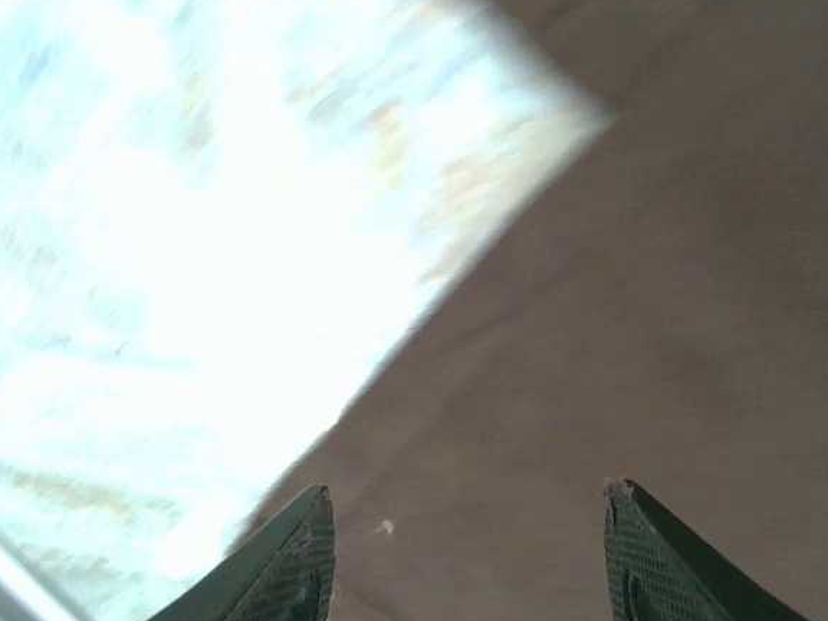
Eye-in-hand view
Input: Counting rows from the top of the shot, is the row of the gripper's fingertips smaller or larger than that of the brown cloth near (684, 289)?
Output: larger
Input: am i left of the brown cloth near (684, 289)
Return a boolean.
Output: true
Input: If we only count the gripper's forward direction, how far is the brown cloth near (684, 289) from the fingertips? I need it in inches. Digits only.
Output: 3.8
